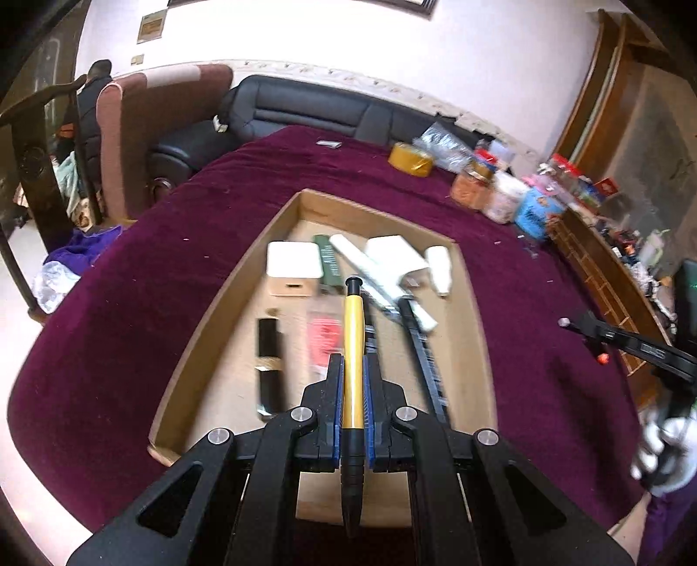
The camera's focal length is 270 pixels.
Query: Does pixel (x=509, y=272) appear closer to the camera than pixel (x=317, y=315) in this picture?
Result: no
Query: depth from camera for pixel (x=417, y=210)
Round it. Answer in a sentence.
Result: From the viewpoint of this photo, pixel (x=417, y=210) is 0.43 m away.
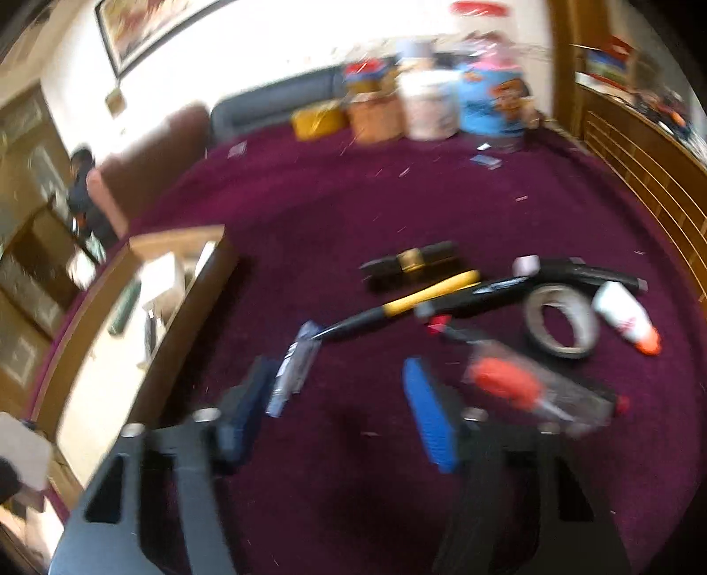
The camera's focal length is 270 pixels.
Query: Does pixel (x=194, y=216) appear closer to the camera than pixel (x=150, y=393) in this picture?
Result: no
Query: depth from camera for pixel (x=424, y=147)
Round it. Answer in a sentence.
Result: From the viewpoint of this photo, pixel (x=424, y=147) is 0.34 m away.
